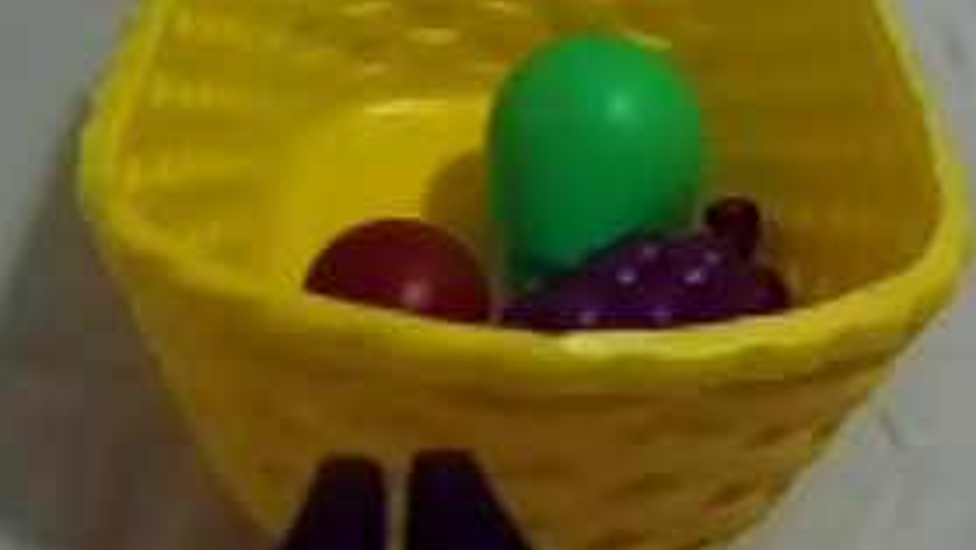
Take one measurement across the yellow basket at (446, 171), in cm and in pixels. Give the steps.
Physical span ≈ 17.8 cm
Edges: (99, 94), (953, 284)
Span in pixels = √((953 - 99)² + (284 - 94)²) = 875 px
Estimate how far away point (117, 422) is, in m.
0.344
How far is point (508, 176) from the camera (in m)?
0.371
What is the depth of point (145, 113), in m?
0.302
